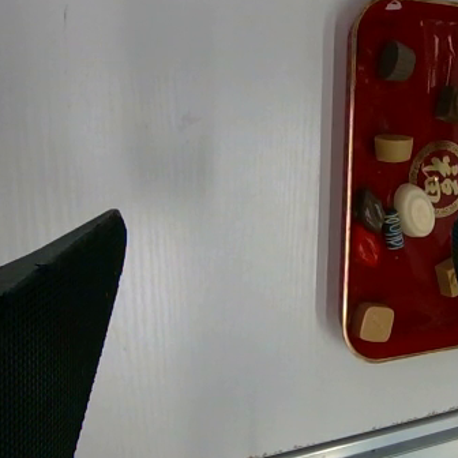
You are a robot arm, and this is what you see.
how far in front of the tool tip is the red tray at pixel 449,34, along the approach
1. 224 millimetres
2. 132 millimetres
1.
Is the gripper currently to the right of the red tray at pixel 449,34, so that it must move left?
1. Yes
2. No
2.
